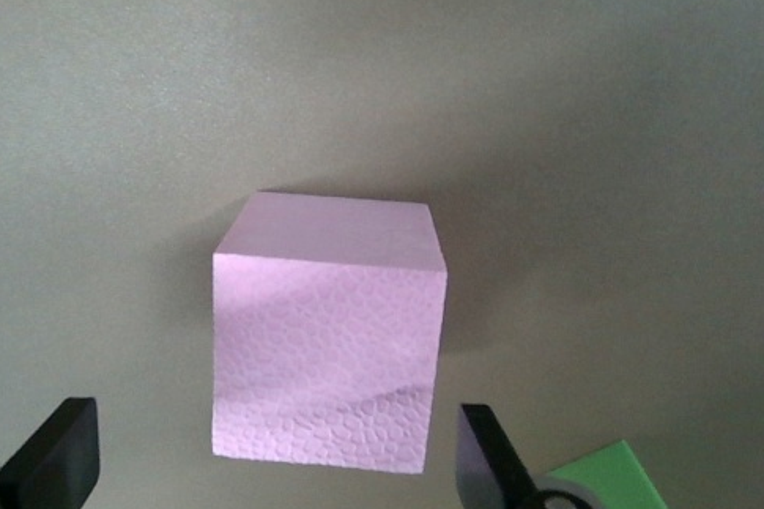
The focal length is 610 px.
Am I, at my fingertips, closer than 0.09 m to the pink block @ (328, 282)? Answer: Yes
